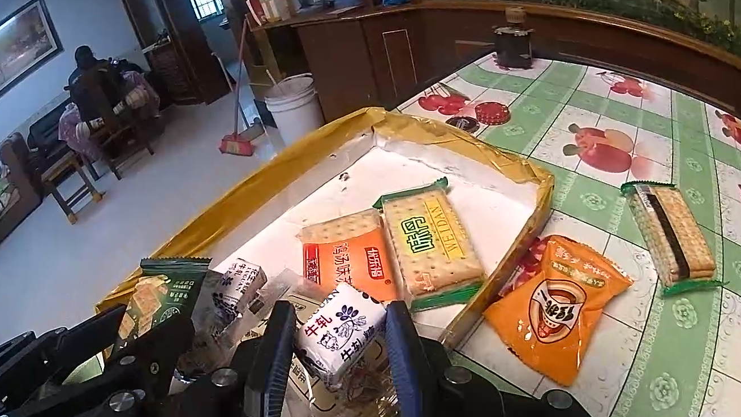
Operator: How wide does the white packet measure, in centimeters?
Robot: 2.1
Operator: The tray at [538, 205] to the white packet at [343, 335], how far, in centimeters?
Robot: 14.7
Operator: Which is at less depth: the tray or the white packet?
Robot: white packet
